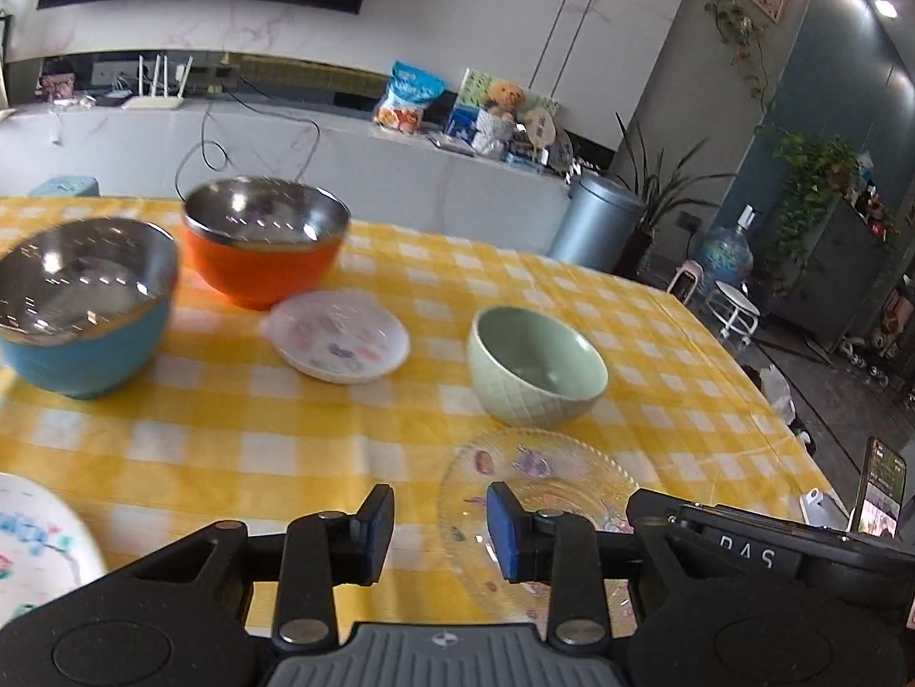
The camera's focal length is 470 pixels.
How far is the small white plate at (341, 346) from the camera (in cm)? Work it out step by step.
Actual span ≈ 10.3 cm
Opposite edges: (268, 341), (408, 332)
Apparent span = sqrt((408 - 268)^2 + (341 - 332)^2) = 140 px
Depth = focal length * actual span / apparent span = 470 * 10.3 / 140 = 34.6 cm
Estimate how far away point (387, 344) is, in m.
0.346
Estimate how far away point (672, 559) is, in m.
0.079
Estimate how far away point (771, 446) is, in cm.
43.8
